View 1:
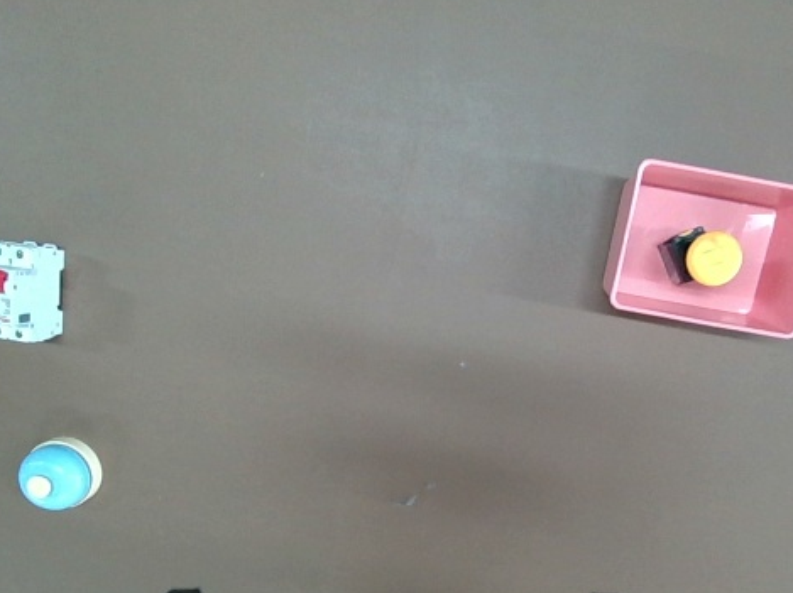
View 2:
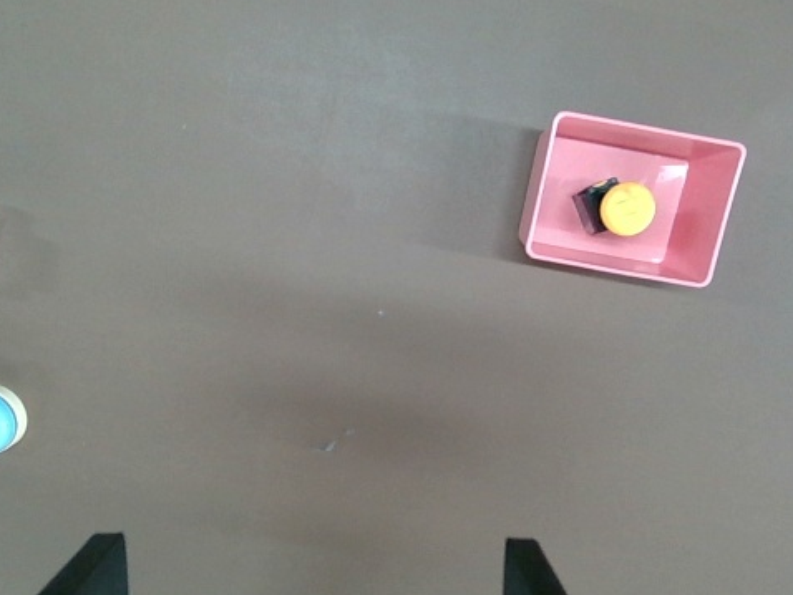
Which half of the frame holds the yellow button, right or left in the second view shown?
Right
